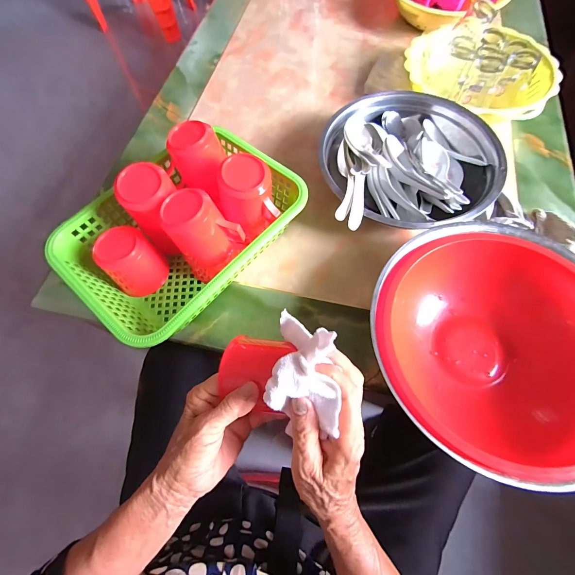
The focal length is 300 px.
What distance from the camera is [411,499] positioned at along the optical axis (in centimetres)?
39.0

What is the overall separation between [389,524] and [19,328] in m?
1.258

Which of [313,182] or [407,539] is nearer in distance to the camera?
[407,539]

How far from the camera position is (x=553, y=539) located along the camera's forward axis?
799 millimetres

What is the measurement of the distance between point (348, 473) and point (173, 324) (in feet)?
0.733

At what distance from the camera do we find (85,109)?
1.329 meters

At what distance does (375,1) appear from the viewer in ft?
2.331

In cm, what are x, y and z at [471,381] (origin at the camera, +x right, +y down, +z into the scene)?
(22.1, 11.3, 35.8)

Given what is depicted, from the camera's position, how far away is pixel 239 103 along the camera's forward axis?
59.6 centimetres

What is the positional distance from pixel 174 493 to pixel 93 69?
188.1 cm

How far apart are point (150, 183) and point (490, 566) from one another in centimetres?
101.5

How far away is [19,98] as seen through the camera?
53.44 inches

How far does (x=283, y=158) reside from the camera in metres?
0.524

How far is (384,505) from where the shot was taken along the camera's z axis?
40.6cm

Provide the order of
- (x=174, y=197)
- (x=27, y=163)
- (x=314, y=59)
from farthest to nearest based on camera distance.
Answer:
(x=27, y=163) > (x=314, y=59) > (x=174, y=197)

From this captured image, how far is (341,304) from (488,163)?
0.299 meters

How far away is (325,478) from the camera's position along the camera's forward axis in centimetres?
22.9

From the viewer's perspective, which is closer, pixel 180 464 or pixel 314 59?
pixel 180 464

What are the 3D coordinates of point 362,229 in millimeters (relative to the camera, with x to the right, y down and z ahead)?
(115, -89, 459)

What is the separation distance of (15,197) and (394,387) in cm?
147.3

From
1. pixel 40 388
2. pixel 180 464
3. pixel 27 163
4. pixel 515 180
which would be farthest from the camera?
pixel 27 163

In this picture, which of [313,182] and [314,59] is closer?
[313,182]

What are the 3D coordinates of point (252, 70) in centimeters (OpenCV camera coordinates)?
(-7.5, -46.1, 63.5)
